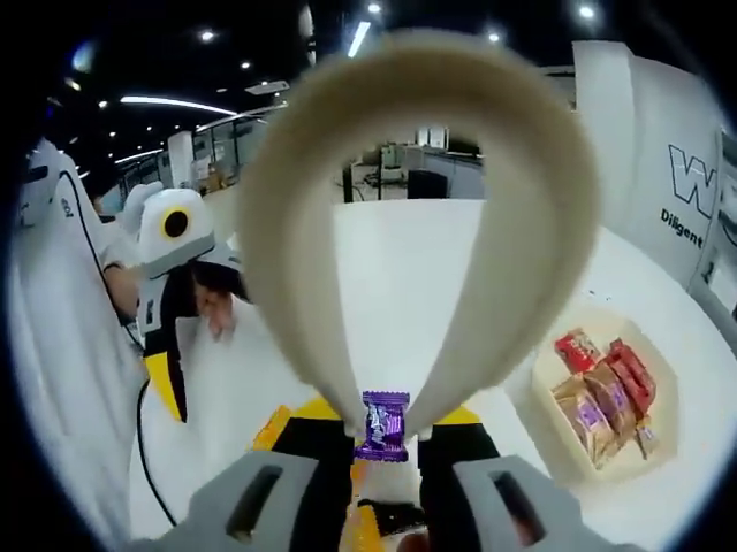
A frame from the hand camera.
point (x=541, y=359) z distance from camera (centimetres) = 18.7
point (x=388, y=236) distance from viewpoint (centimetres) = 41.5
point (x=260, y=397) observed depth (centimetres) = 16.2
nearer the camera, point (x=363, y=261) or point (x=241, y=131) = point (x=363, y=261)
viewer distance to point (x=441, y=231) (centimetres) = 43.9
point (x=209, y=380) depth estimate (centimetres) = 16.8
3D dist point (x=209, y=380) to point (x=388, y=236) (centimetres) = 34.5
